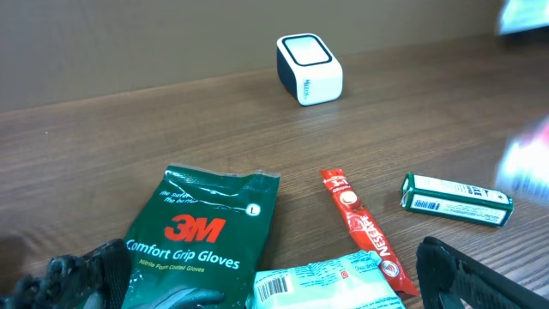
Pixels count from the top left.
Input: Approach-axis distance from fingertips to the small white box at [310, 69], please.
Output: about 0.407m
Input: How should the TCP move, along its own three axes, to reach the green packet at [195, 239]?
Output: left by 0.073m, down by 0.108m, forward by 0.122m
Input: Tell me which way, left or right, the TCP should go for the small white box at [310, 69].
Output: right
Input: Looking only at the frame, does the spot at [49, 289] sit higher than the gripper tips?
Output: no
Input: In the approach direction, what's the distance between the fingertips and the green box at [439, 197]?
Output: about 0.163m
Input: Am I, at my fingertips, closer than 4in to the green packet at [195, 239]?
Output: no
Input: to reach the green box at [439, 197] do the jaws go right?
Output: yes
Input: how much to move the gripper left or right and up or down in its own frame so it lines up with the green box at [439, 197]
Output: right by 0.167m, down by 0.090m
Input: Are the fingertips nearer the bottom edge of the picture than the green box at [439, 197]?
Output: yes
